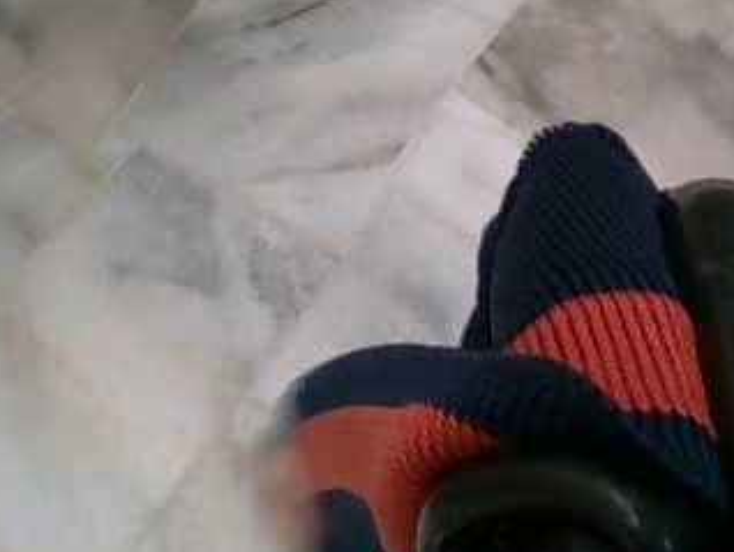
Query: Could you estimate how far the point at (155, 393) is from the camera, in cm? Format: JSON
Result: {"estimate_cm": 88.0}
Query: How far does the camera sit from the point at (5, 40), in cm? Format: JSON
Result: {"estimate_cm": 111.0}
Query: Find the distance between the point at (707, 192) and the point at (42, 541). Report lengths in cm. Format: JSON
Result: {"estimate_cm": 84.8}
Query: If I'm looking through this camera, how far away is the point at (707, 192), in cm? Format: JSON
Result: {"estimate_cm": 7.7}
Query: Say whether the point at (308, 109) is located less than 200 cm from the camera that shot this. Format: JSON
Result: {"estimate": true}
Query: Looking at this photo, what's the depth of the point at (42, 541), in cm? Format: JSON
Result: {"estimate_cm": 84.1}
